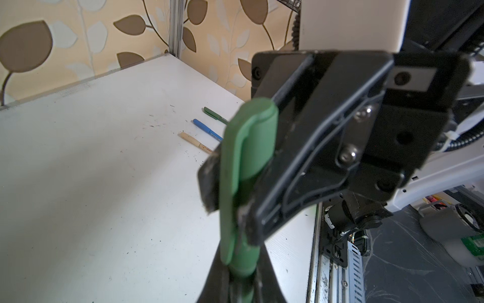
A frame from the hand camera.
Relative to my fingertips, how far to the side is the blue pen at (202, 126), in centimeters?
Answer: 10.8 centimeters left
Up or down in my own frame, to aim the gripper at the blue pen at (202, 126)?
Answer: down
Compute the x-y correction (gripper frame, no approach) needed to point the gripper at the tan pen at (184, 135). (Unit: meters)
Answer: 0.150 meters left, then 0.080 meters down
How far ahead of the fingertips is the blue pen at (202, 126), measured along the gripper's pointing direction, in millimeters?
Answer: 408 millimeters
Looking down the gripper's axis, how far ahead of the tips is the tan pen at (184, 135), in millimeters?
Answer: 364 millimeters
